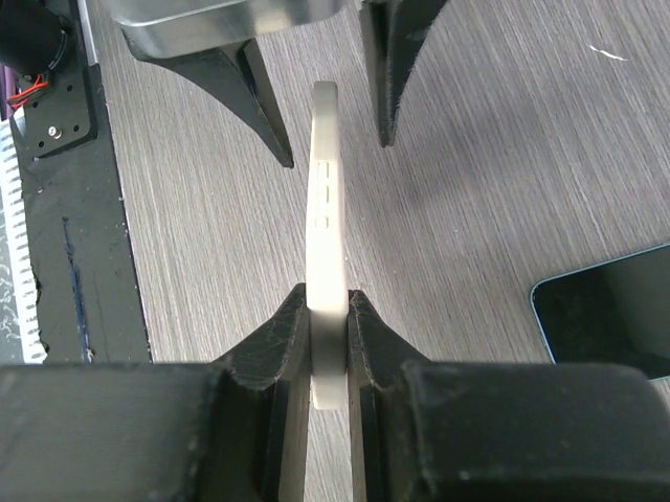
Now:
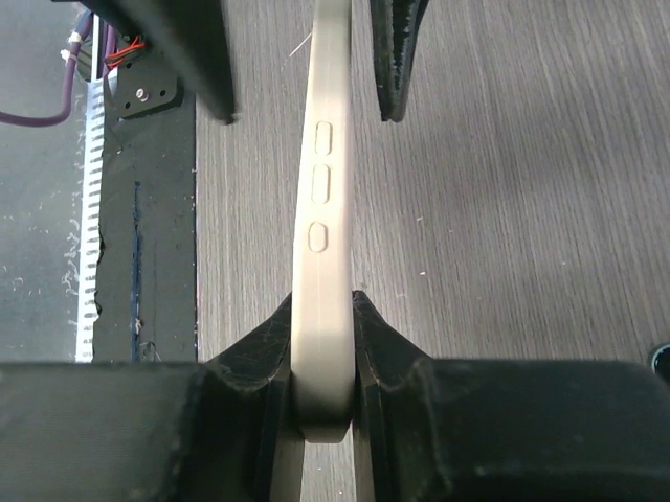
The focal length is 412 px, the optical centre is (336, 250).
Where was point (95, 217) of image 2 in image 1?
[26, 258]
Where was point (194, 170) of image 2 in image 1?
[121, 198]
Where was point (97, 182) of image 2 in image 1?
[22, 223]
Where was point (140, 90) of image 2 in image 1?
[52, 128]
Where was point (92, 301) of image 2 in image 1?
[37, 341]
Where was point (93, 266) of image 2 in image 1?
[32, 306]
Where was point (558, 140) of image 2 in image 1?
[437, 129]
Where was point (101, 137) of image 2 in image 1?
[17, 179]
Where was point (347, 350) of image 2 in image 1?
moved
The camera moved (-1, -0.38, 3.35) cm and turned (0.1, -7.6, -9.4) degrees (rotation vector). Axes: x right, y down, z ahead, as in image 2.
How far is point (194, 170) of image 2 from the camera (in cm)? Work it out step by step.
In image 1: (121, 198)
Lens distortion: small
With the camera's turn undone = (121, 198) rotated by (-0.1, 7.6, 9.4) degrees = (197, 173)
Shift in x = 197 - 194 = 3 px, too small to triangulate
Estimated depth ≈ 33.3 cm
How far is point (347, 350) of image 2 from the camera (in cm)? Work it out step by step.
In image 1: it moved, so can't triangulate
Estimated depth ≈ 7.7 cm
